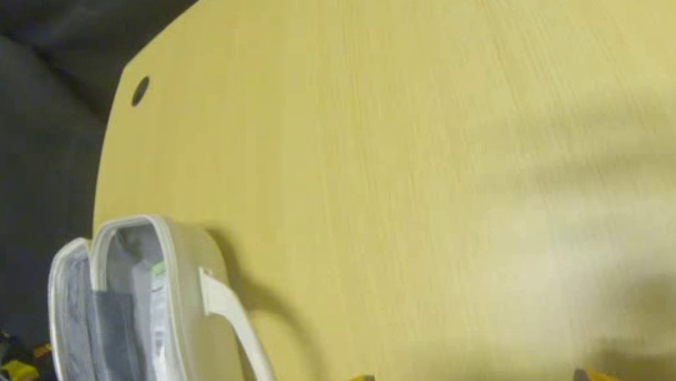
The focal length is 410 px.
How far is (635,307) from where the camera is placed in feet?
0.513

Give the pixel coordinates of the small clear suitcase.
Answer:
(148, 334)

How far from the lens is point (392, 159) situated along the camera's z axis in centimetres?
27.6

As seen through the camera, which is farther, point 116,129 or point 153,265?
point 116,129

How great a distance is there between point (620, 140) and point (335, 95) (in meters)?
0.219

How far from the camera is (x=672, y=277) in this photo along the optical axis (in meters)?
0.148

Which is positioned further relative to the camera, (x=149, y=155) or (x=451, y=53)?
(x=149, y=155)

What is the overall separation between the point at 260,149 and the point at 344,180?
0.367 ft

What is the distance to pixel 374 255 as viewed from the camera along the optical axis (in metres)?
0.264

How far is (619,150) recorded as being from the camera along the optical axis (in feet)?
0.607

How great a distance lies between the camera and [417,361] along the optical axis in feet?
0.734

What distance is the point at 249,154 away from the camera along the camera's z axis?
380 mm

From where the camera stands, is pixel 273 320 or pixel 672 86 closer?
pixel 672 86

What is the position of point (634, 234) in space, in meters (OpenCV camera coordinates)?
(0.148, 0.022, 0.168)

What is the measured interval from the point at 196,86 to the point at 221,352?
37.6 centimetres

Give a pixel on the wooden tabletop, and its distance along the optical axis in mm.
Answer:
(566, 66), 218 mm

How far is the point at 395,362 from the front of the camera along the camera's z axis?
0.233 meters

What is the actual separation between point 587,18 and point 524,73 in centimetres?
6.9

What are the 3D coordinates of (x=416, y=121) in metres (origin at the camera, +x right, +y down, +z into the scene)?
(0.052, -0.054, 0.274)
